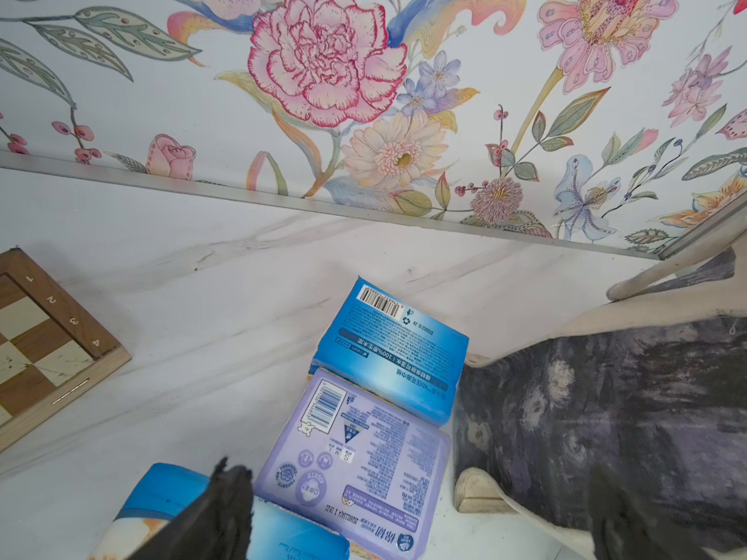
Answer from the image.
Aligning the TCP with the canvas bag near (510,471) requires a shift to the right.
Compared with the jaws, the wooden chessboard near (28,350) is off to the left.
In this image, the depth of the wooden chessboard near (28,350) is roughly 0.25 metres.
The forward offset of the canvas bag from the gripper's fingertips along the tool axis is 0.14 metres.
